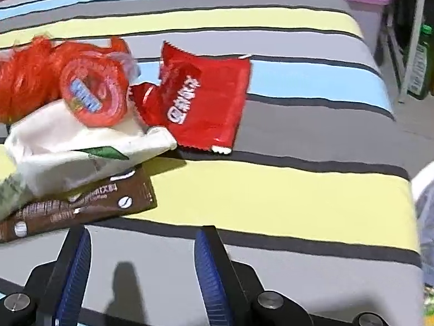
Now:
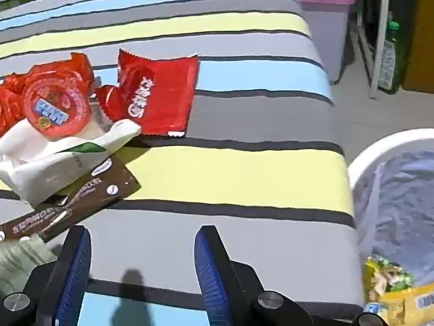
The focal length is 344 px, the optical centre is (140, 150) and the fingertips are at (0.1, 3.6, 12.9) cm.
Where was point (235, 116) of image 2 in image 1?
[295, 129]
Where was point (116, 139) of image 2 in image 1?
[143, 150]
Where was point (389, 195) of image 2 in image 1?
[433, 217]
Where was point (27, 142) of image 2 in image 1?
[53, 127]
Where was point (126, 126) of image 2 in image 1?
[160, 136]
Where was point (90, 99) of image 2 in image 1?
[127, 94]
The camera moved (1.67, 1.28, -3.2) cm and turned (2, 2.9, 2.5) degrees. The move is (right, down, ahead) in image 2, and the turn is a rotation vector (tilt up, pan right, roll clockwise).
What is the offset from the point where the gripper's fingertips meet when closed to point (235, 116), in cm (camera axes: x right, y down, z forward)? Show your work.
Match in image 1: (295, 129)
Lens distortion: too large to triangulate
Estimated depth ≈ 22.5 cm
Right of the camera ≈ 6.5 cm
Down from the camera ≈ -2.3 cm
Offset = (right, down, depth) − fingertips = (6.5, -2.3, 22.5) − (0.1, 3.6, 12.9) = (6.4, -5.9, 9.6) cm
Is that point where the fingertips would close? no
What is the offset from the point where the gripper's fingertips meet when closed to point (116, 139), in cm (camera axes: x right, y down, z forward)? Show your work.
Match in image 1: (143, 150)
Lens distortion: small
Corrected for the turn = (143, 150) rotated by (-2, -2.9, -2.5) degrees = (126, 162)
Parallax in y = 162 − 139 = 23 px
Pixels from centre = 162 − 150 = 12 px
Depth = (focal length × move down − pixels from centre × move ahead) ÷ parallax = (344 × 1.28 − 12 × (-3.2)) ÷ 23 = (440.32 − (-38.4)) ÷ 23 = 478.72 ÷ 23 = 20.8 cm
Right of the camera = (x − centre x) × depth ÷ focal length = (116 − 140) × 20.8 ÷ 344 = -1.5 cm
Down from the camera = (y − centre y) × depth ÷ focal length = (139 − 150) × 20.8 ÷ 344 = -0.7 cm
Offset = (right, down, depth) − fingertips = (-1.5, -0.7, 20.8) − (0.1, 3.6, 12.9) = (-1.6, -4.3, 7.9) cm
Is that point where the fingertips would close? no
